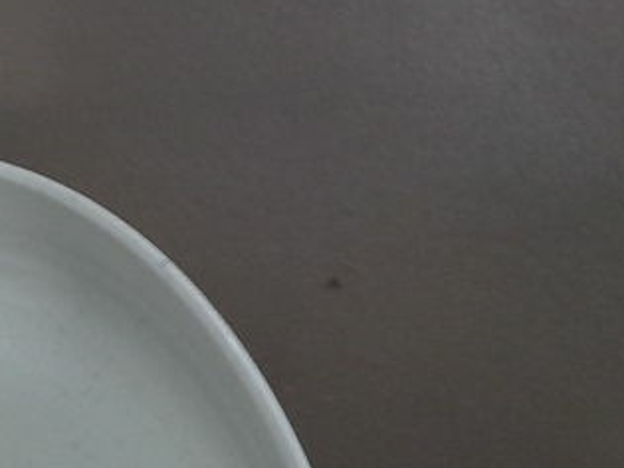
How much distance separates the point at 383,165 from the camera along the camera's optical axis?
21.3cm

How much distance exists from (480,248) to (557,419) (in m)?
0.040

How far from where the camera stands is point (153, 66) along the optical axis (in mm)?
222

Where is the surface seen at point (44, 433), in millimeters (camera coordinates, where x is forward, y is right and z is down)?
(201, -59, 44)

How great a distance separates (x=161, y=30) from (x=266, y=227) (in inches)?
2.22

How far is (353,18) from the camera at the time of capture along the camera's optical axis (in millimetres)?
220

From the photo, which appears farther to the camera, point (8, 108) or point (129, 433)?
point (8, 108)

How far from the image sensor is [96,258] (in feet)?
0.653

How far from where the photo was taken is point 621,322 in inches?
8.02

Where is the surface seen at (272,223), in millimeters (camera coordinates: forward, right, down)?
(213, -9, -3)

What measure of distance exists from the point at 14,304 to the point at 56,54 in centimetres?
6.4

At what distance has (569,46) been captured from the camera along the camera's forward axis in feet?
0.702

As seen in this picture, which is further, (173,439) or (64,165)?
(64,165)

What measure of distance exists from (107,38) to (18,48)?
2.3 centimetres

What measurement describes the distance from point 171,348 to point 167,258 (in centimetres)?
2.4

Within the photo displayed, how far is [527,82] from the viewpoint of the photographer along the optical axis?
21.4cm

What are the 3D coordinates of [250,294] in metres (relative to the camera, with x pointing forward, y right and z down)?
(0.211, -0.014, 0.014)

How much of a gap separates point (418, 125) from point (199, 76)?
2.15 inches

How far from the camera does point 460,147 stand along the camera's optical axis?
21.3cm

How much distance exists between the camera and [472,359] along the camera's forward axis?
0.205 meters
